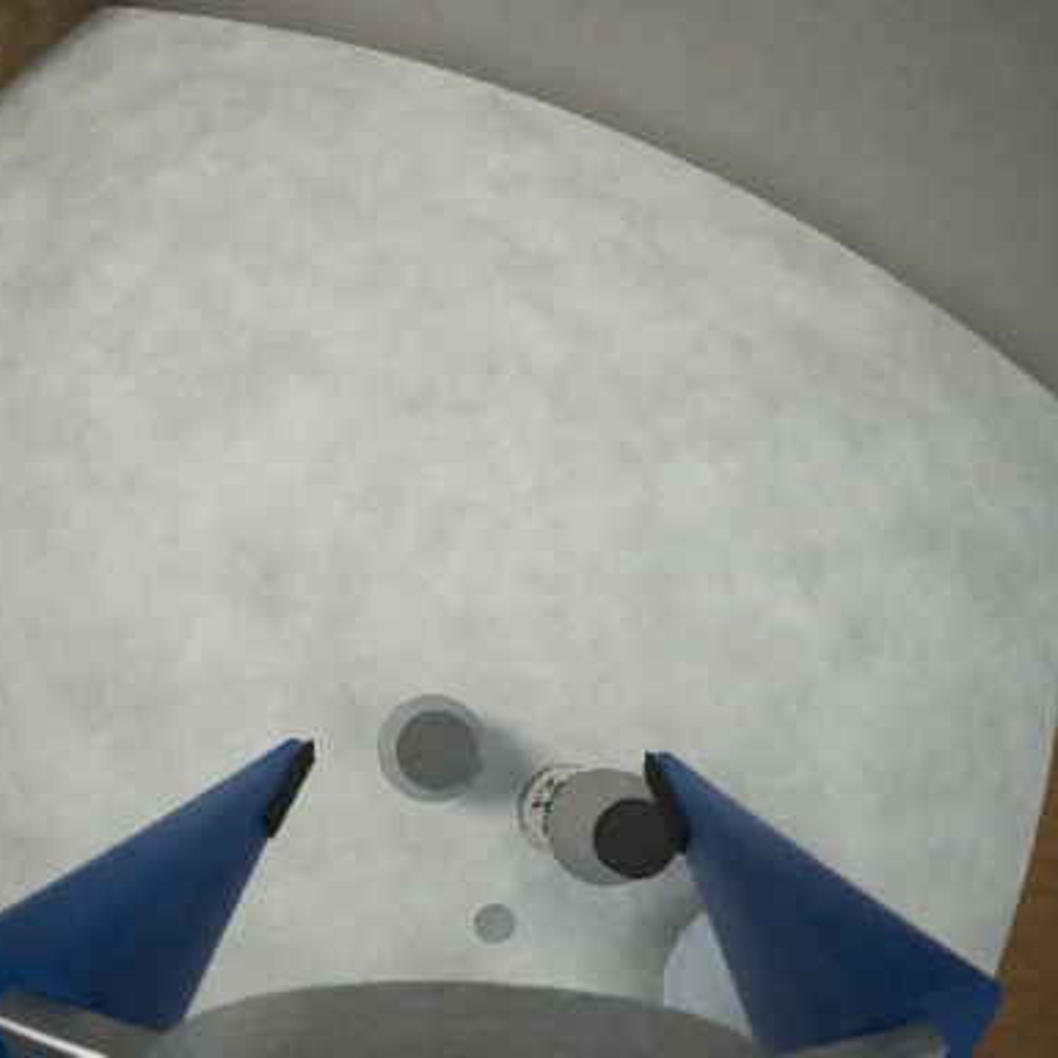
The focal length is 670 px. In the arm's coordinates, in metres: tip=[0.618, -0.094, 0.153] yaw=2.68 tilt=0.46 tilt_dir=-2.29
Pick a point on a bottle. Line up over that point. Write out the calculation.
Bottle: pixel (431, 748)
Spot straight below the gripper: (442, 749)
Gap right in the picture ≈ -0.004 m
Gap up in the picture ≈ 0.000 m
Picture right, in the arm's axes = (cos(yaw), sin(yaw)) = (cos(2.68), sin(2.68)) = (-0.895, 0.445)
Picture up, in the arm's axes = (-sin(yaw), cos(yaw)) = (-0.445, -0.895)
Move = gap right × picture right + gap up × picture up = -0.004 × (-0.895, 0.445) + 0.000 × (-0.445, -0.895) = (0.004, -0.002) m
Target = tip + move = (0.618, -0.094) + (0.004, -0.002) = (0.622, -0.096) m
Distance to move = √(0.004² + (-0.002)²) = 0.004 m
Lined up to begin with (within 0.02 m)? 0.004 < 0.02, so yes
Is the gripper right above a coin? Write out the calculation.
Coin: pixel (494, 924)
Spot straight below the gripper: (442, 749)
Gap right in the picture ≈ 0.036 m
Gap up in the picture ≈ -0.095 m
Picture right, in the arm's axes = (cos(yaw), sin(yaw)) = (cos(2.68), sin(2.68)) = (-0.895, 0.445)
Picture up, in the arm's axes = (-sin(yaw), cos(yaw)) = (-0.445, -0.895)
Move = gap right × picture right + gap up × picture up = 0.036 × (-0.895, 0.445) + (-0.095) × (-0.445, -0.895) = (0.010, 0.101) m
Target = tip + move = (0.618, -0.094) + (0.010, 0.101) = (0.628, 0.007) m
Distance to move = √(0.010² + 0.101²) = 0.101 m
Lined up (within 0.02 m)? 0.101 ≥ 0.02, so no
